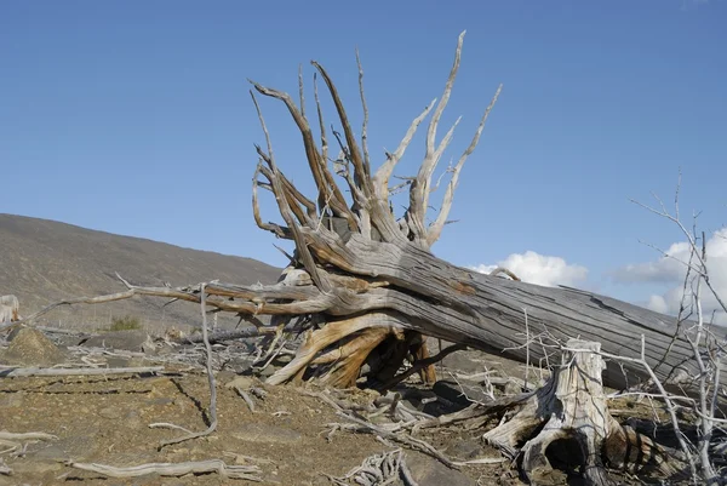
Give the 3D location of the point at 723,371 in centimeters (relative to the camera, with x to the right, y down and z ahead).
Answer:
(289, 103, 640)

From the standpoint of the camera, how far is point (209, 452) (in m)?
5.29

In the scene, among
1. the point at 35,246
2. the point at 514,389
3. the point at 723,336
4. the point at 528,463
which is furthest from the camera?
the point at 35,246

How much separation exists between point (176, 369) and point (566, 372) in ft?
11.8

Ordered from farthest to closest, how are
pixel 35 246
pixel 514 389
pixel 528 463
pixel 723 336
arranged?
pixel 35 246 → pixel 514 389 → pixel 723 336 → pixel 528 463

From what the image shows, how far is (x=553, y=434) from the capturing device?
18.5ft

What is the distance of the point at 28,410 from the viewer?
19.5ft

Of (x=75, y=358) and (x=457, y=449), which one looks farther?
(x=75, y=358)

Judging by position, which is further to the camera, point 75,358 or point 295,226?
point 75,358

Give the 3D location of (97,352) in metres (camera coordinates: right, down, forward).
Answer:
(-3.05, 1.25, 9.17)

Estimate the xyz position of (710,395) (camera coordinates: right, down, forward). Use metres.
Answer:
(2.75, 1.21, 6.32)

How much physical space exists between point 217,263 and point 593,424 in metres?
35.4

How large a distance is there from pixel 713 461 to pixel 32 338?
6246mm

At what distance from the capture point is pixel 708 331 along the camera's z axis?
4719 millimetres

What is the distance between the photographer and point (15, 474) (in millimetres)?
4766

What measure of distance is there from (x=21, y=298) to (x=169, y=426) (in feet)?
67.6

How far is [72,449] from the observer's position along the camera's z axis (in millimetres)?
5168

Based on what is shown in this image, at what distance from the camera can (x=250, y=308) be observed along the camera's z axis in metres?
6.98

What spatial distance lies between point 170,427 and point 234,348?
5246 millimetres

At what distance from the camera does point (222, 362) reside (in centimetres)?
898

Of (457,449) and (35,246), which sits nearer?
(457,449)

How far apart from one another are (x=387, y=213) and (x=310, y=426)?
2.74 metres

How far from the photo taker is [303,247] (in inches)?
285
